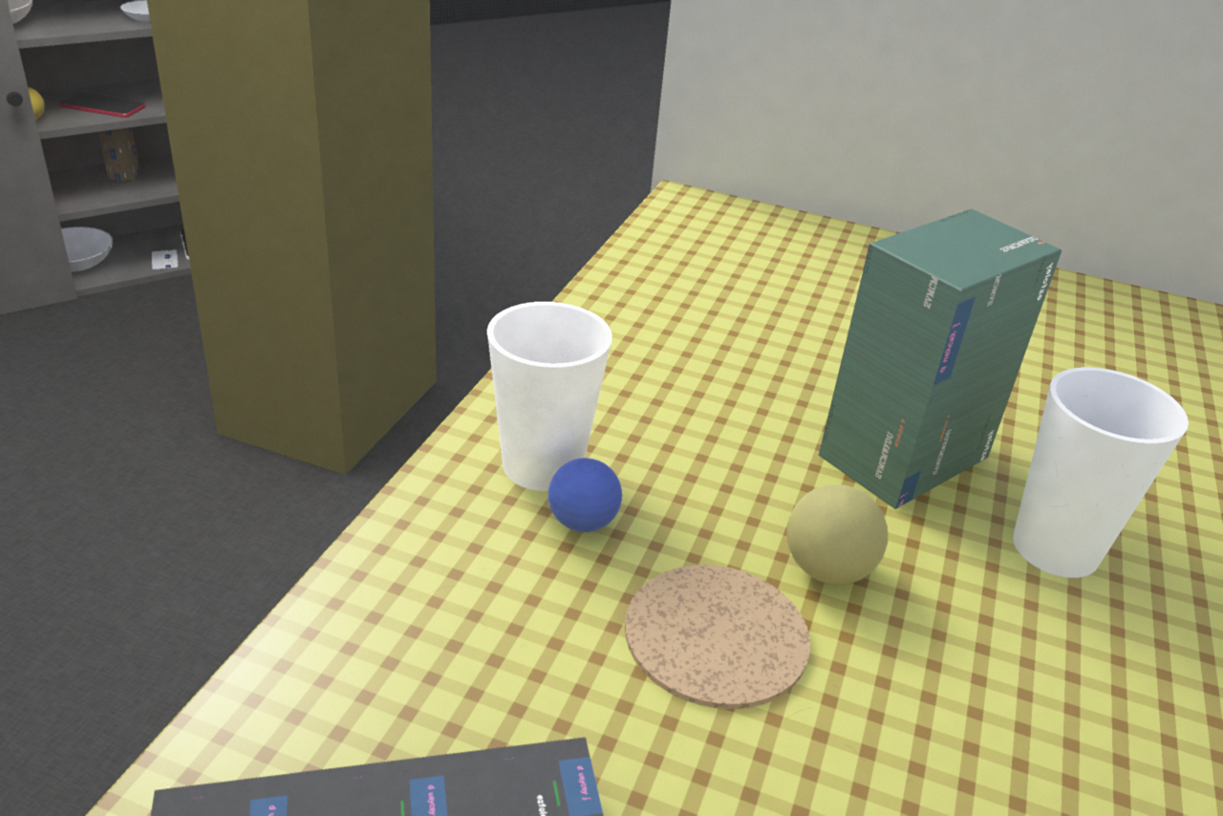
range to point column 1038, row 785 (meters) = 0.50
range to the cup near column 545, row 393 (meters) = 0.60
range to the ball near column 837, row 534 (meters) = 0.57
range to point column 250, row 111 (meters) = 1.55
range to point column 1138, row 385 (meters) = 0.60
